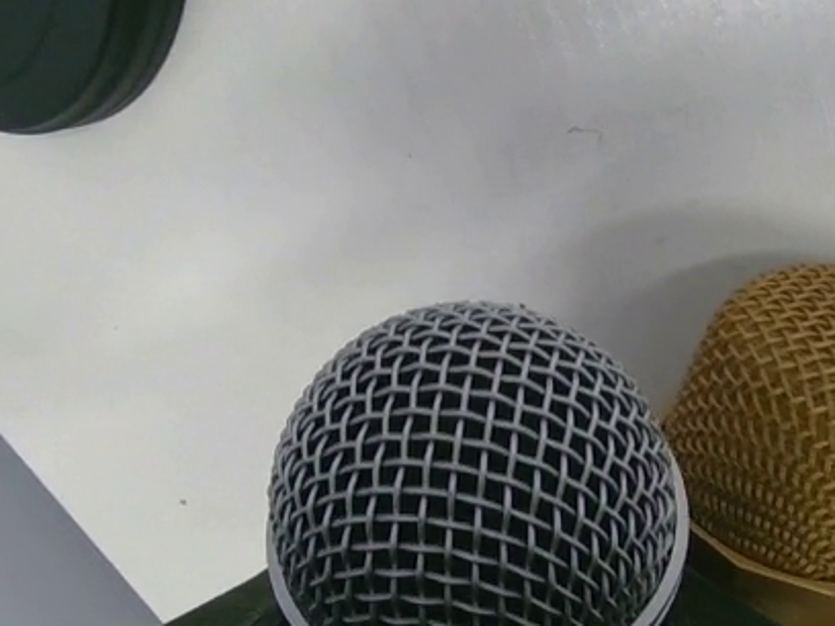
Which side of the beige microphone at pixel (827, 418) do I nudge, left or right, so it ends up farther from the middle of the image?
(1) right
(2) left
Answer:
(2)
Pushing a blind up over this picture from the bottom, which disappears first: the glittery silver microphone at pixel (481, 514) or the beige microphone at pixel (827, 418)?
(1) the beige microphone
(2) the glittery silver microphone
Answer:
(2)
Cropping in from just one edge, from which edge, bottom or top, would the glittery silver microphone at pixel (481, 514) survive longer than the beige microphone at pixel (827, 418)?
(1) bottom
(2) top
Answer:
(2)
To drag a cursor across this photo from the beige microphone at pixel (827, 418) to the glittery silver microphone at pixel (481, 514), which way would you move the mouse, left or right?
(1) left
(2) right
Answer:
(1)
